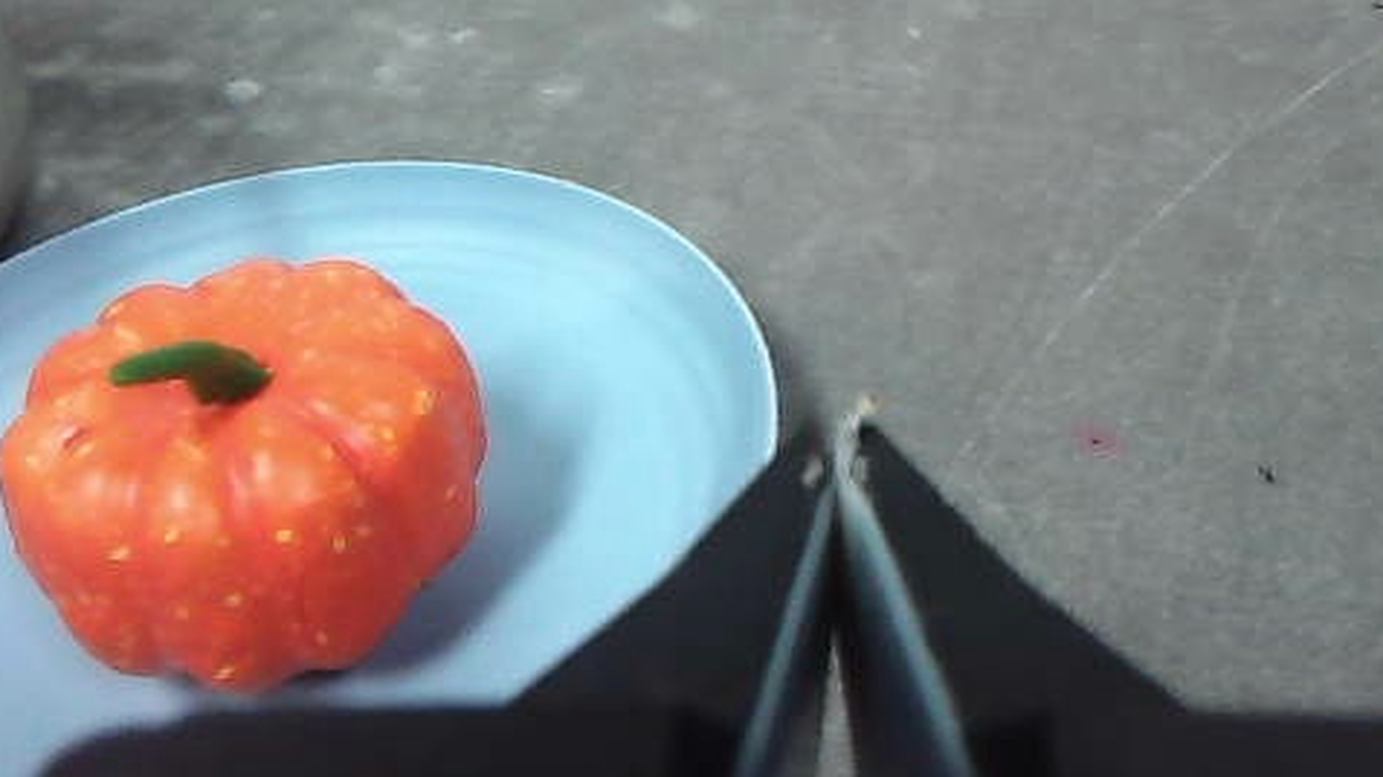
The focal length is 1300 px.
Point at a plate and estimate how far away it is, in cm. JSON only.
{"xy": [619, 352], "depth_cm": 31.3}
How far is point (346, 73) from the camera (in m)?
0.433
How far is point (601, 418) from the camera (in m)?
0.297
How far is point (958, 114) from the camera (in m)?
0.413
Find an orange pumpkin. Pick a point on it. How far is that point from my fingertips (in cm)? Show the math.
Where the fingertips would meet: at (836, 454), depth ≈ 13.4 cm
Orange pumpkin: at (239, 465), depth ≈ 21.7 cm
Ahead = object depth - fingertip depth = 21.7 - 13.4 = 8.3 cm
Right of the fingertips ≈ -9.9 cm
Down from the fingertips ≈ 1.8 cm
Straight-line distance = √(ahead² + right² + down²) = √(8.3² + (-9.9)² + 1.8²) = 13.0 cm
